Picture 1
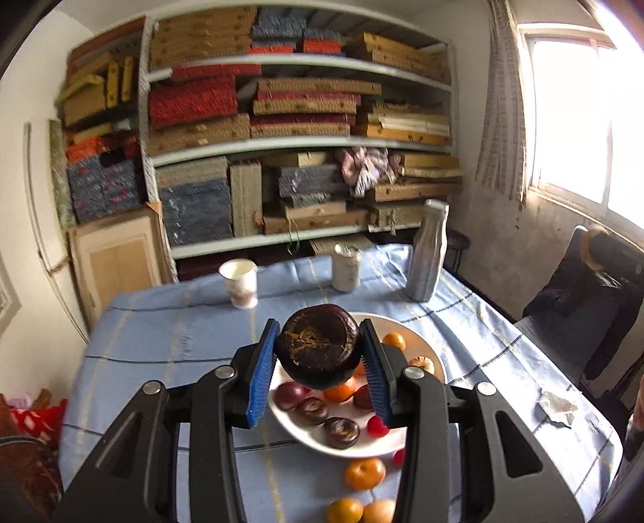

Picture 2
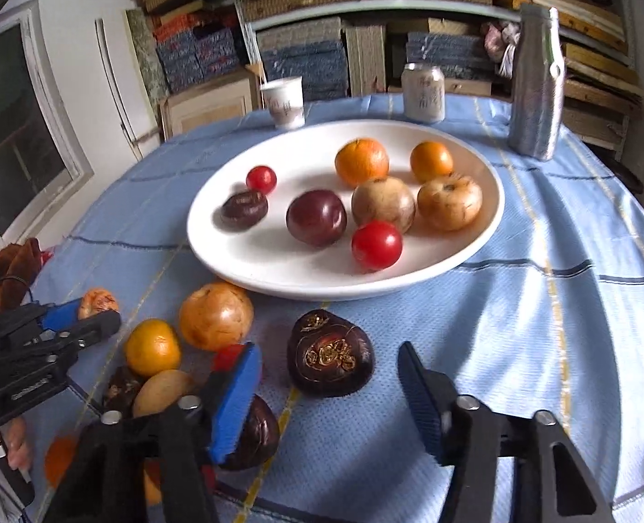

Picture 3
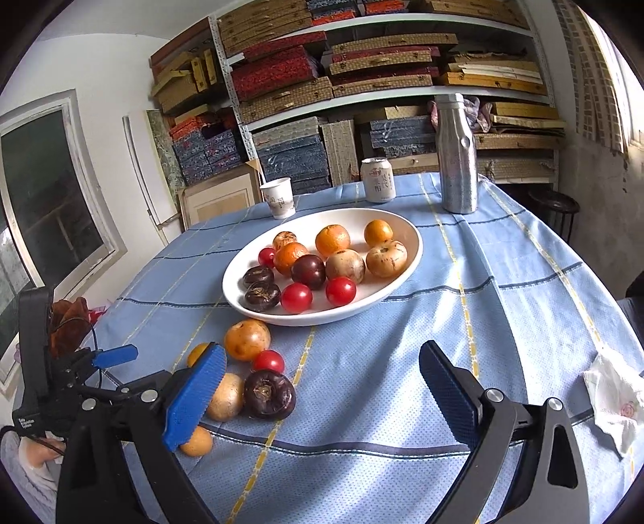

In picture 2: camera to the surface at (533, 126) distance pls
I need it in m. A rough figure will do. roughly 0.25 m
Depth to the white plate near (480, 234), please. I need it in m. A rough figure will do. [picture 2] roughly 0.15 m
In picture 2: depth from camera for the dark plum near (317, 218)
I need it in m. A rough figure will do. roughly 0.18 m
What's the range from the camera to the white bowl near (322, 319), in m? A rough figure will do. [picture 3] roughly 0.21 m
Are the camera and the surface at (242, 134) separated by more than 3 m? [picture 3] no
